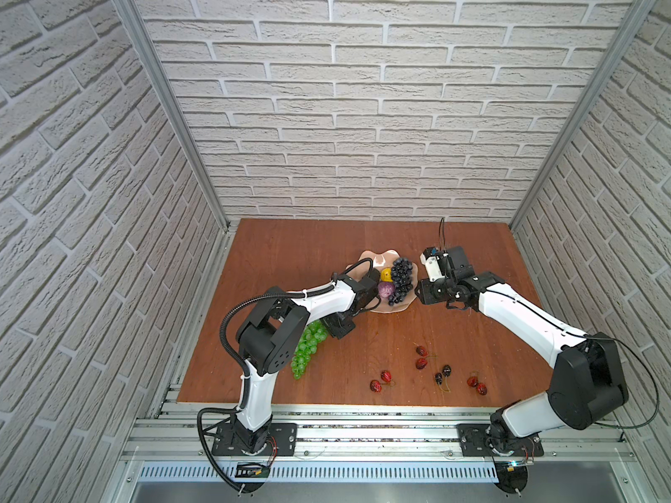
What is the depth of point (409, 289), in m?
0.98
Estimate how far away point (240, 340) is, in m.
0.54
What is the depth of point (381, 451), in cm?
74.5
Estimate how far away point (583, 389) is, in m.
0.44
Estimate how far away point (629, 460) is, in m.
0.74
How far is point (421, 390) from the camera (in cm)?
83.7
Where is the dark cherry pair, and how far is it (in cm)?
(446, 369), 84.9 cm
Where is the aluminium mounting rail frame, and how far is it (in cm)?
(336, 444), 76.1 cm
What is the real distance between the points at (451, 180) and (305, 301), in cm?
81.3
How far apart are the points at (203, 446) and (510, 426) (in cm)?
69.7
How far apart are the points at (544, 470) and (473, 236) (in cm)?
78.8
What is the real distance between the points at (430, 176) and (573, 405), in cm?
84.0
